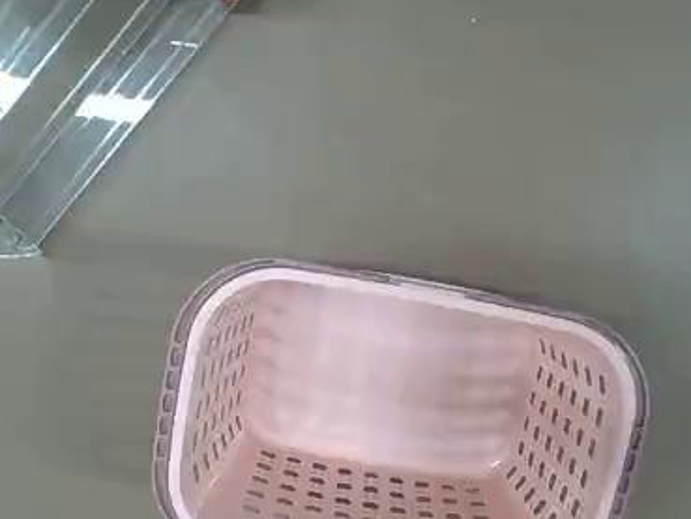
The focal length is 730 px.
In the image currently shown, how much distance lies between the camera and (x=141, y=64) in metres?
0.596

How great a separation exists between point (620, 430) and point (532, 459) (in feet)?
0.446

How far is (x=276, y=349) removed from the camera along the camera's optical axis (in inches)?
23.97

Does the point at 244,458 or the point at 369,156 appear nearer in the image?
the point at 244,458

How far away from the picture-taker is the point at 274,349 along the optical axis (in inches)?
23.96

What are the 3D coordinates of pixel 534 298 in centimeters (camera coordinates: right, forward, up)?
(16.0, 61.3, -3.4)

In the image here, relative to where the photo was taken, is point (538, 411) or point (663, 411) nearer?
point (538, 411)

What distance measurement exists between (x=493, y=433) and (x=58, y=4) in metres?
0.494

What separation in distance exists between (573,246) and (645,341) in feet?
0.346

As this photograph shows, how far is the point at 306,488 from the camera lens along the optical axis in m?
0.557

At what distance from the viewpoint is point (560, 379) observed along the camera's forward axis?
541mm

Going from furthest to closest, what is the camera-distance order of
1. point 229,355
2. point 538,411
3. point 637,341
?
point 637,341 > point 538,411 > point 229,355

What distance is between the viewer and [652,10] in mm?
594

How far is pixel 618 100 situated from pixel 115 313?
451 mm

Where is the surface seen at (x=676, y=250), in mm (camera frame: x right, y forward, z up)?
(280, 609, 8)

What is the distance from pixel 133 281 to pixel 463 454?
316 mm

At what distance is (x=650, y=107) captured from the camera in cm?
60.0

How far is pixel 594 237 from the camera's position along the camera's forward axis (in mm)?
609

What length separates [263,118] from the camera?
601 millimetres

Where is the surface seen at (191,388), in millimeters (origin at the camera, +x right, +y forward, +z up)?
(-94, 444, -80)

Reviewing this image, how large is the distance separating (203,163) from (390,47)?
6.95 inches

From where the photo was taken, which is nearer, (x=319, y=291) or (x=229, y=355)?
(x=229, y=355)

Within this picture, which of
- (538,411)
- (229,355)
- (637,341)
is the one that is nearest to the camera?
(229,355)
